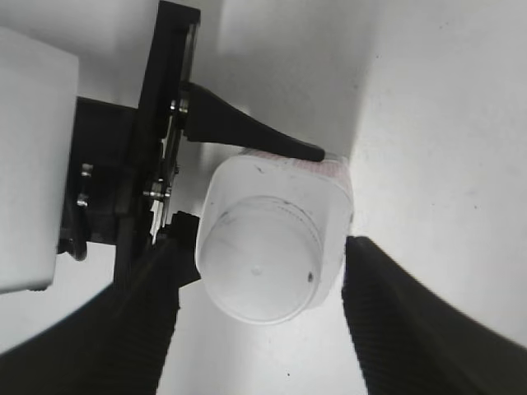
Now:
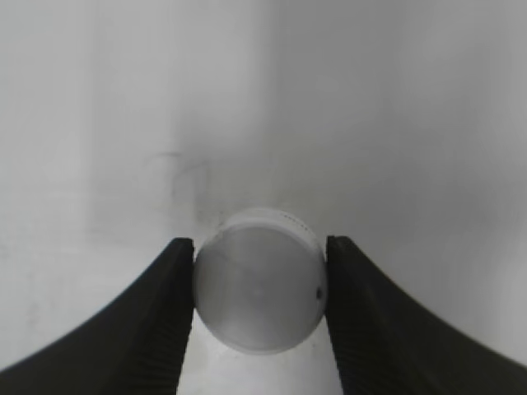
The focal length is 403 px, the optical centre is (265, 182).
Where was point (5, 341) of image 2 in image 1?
out of view
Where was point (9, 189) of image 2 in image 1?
out of view
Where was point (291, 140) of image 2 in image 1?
out of view
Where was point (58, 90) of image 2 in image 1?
out of view
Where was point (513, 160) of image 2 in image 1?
out of view
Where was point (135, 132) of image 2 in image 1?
out of view
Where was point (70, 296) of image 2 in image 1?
out of view
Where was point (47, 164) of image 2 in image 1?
out of view
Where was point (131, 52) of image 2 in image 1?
out of view
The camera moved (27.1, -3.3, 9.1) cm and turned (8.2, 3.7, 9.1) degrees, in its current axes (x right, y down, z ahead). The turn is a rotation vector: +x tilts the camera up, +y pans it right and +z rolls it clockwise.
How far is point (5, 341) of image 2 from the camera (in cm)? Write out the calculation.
In image 1: out of view, so can't triangulate
Depth by eye: about 14.6 cm
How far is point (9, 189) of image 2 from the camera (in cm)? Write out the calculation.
In image 1: out of view, so can't triangulate
Depth by eye: about 13.5 cm
